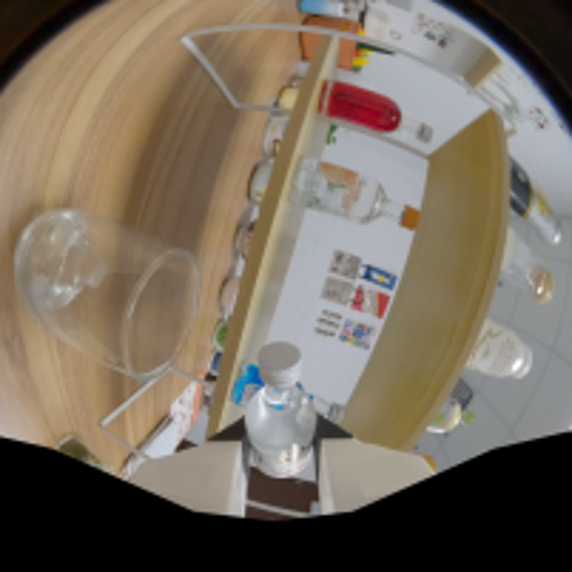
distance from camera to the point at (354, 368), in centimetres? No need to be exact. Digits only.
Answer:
205
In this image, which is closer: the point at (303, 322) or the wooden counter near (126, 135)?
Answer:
wooden counter near (126, 135)
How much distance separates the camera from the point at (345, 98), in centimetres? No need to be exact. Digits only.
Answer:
15
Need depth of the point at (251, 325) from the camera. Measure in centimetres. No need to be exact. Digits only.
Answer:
19
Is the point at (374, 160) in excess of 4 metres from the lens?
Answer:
no
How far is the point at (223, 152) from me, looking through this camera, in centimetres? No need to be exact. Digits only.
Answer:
36
